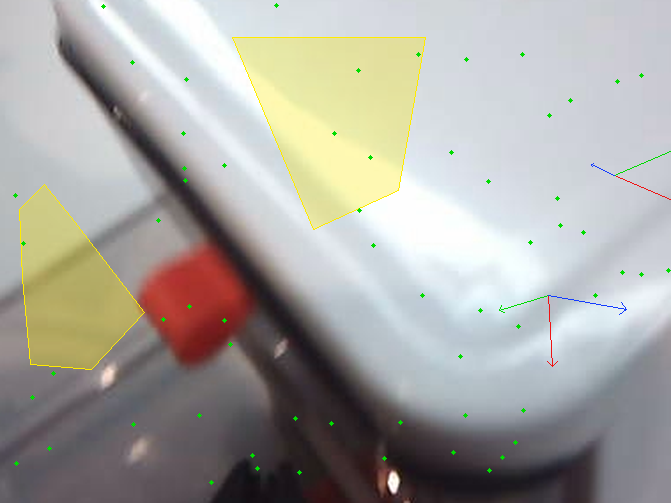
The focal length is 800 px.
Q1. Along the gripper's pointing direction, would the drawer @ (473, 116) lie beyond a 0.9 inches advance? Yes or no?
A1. yes

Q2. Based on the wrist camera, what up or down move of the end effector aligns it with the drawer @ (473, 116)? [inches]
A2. up 1.3

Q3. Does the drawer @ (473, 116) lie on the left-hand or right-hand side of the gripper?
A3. right

